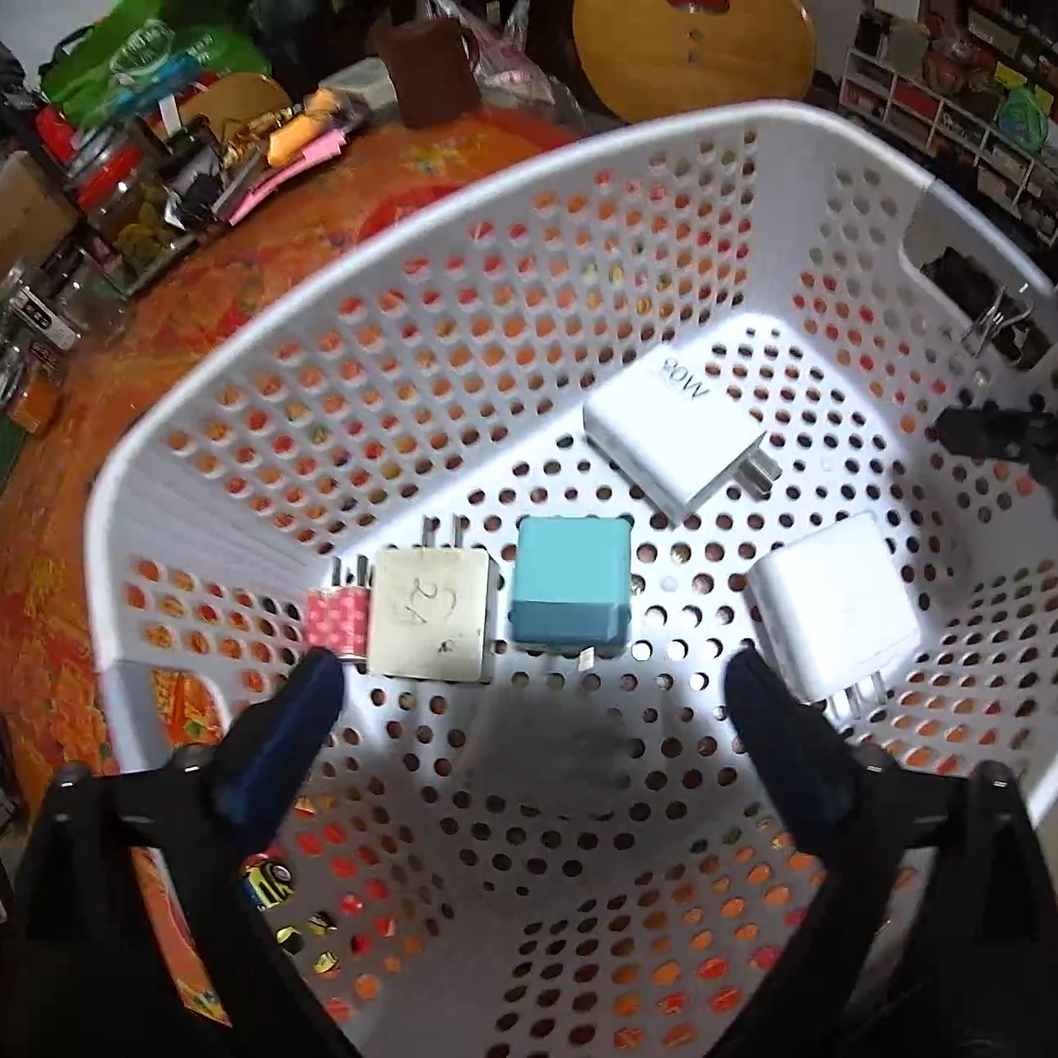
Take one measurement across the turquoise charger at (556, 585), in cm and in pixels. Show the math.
Real size ≈ 4.2 cm
Opposite edges: (511, 585), (630, 587)
Size in the image = √((630 − 511)² + (587 − 585)²) = 119 px
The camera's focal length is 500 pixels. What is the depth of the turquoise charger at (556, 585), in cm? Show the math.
Depth = focal length × real size / size in the image = 500 × 4.2 / 119 = 17.6 cm
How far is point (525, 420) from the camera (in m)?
0.22
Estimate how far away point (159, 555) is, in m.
0.13
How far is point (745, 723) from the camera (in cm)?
8.9
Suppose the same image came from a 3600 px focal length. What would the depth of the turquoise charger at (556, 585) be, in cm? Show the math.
Depth = focal length × real size / size in the image = 3600 × 4.2 / 119 = 127.1 cm
